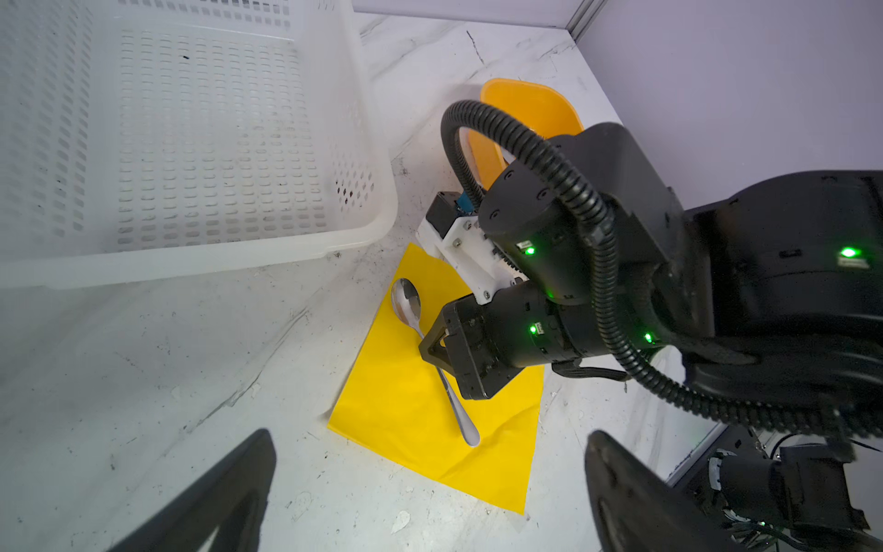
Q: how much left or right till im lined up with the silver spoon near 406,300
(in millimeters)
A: 25 mm left
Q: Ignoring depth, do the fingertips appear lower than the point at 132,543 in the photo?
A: no
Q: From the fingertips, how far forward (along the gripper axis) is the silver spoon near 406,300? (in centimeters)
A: 21.2 cm
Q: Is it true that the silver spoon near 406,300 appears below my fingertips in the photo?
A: no
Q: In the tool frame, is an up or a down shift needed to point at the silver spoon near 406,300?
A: down
